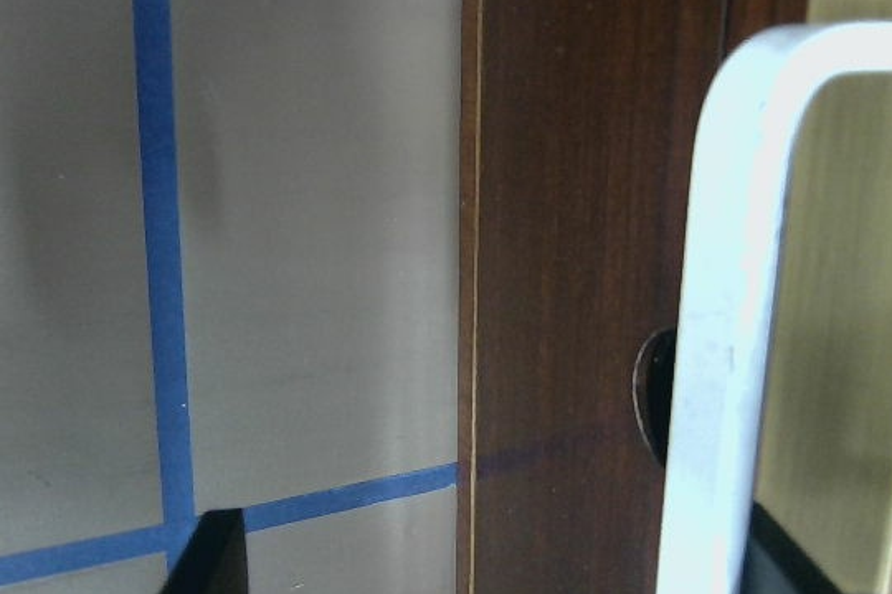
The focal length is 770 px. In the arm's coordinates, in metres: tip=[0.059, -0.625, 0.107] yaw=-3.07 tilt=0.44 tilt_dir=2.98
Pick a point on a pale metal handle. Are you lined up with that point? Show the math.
Pale metal handle: pixel (725, 344)
Going straight down, the gripper lands at: (312, 355)
Gap right in the picture: about 0.021 m
Gap up in the picture: about 0.050 m
Picture right, in the arm's axes = (cos(yaw), sin(yaw)) = (cos(-3.07), sin(-3.07)) = (-0.997, -0.072)
Picture up, in the arm's axes = (-sin(yaw), cos(yaw)) = (0.072, -0.997)
Move = gap right * picture right + gap up * picture up = 0.021 * (-0.997, -0.072) + 0.050 * (0.072, -0.997) = (-0.017, -0.051) m
Goal = tip + move = (0.059, -0.625) + (-0.017, -0.051) = (0.042, -0.676) m
Length of the move = sqrt((-0.017)^2 + (-0.051)^2) = 0.054 m
Lined up (within 0.02 m)? 0.054 >= 0.02, so no
